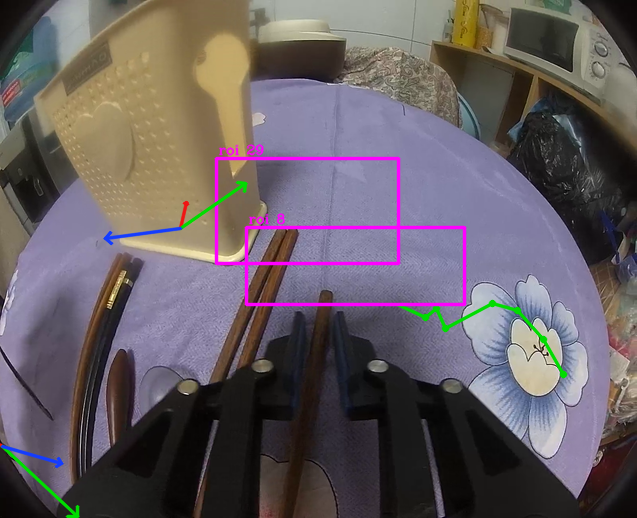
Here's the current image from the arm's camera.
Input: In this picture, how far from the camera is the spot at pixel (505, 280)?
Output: About 14.2 centimeters
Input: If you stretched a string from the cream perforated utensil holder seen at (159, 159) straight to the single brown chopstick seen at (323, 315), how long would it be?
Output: About 11.6 centimeters
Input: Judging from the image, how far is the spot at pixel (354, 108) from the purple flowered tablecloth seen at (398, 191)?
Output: About 20.9 centimeters
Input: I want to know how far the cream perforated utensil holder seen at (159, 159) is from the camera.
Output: About 9.2 centimeters
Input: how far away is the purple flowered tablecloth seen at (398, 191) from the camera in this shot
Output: About 19.8 centimeters
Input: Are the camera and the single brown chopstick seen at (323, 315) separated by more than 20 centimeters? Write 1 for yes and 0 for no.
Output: 0
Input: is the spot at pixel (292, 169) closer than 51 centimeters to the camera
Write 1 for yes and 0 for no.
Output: 1
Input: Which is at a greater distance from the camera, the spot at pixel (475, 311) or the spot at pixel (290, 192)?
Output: The spot at pixel (290, 192)
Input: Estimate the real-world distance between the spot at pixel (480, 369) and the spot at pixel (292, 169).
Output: About 21.9 centimeters
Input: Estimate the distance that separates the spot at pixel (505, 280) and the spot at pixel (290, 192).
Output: About 18.4 centimeters
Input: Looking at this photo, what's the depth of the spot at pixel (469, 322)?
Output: About 12.6 centimeters
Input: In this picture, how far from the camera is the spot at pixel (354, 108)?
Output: About 32.0 centimeters
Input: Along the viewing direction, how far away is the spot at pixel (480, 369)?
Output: About 10.7 centimeters
